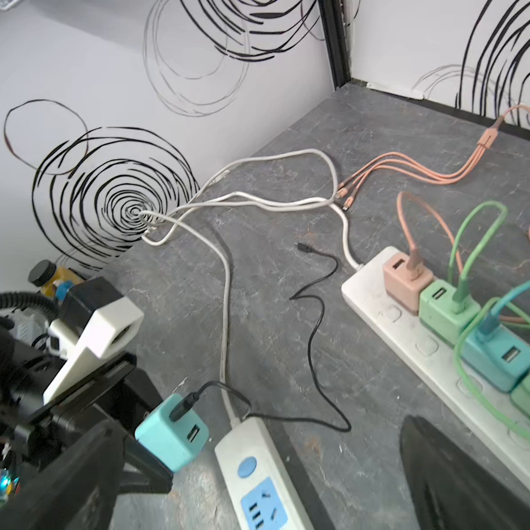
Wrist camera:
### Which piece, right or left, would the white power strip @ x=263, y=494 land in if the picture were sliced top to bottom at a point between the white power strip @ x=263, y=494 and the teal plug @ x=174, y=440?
Right

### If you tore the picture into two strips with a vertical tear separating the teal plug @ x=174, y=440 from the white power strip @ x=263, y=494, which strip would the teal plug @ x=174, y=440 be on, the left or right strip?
Left

